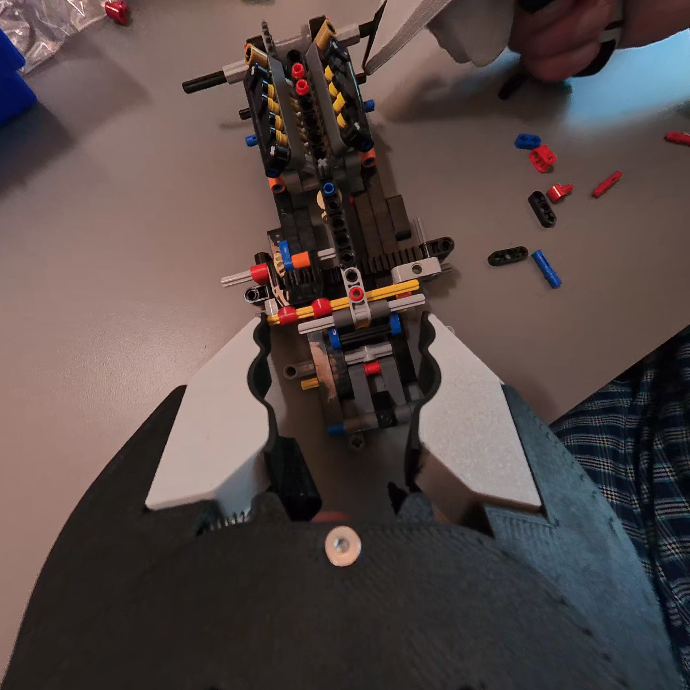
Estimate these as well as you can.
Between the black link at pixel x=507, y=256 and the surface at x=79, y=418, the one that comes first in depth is the surface at x=79, y=418.
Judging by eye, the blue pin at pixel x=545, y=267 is 17.0 cm from the camera.
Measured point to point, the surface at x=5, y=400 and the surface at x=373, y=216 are 20.2 cm apart.
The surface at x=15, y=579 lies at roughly 12.8 cm from the camera.
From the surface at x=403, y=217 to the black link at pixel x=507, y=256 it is 7.2 cm.
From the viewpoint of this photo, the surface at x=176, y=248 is 16.2 cm away.
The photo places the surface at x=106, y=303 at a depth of 15.3 cm.
